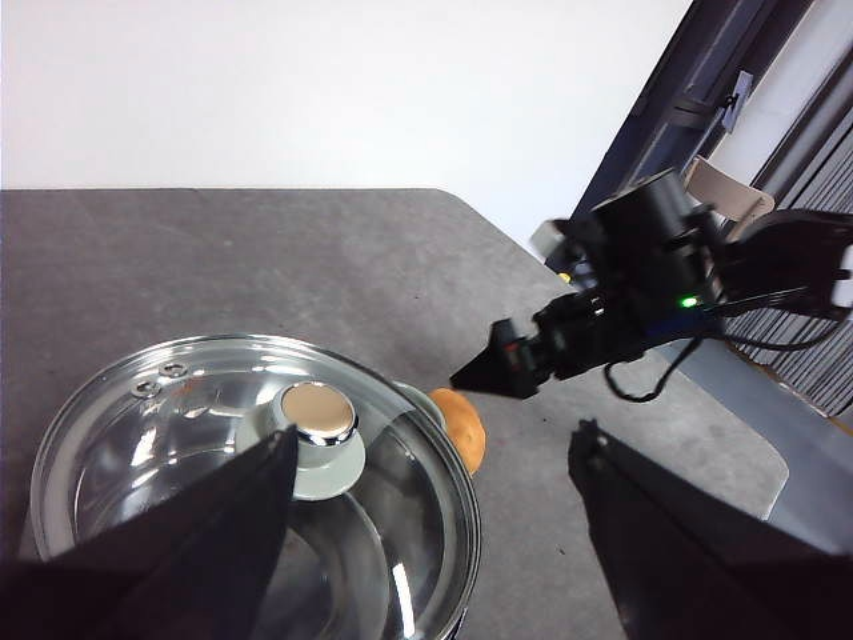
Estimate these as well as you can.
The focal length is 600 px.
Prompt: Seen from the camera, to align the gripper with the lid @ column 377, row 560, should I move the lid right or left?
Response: Right

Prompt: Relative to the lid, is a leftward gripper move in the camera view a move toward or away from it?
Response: Toward

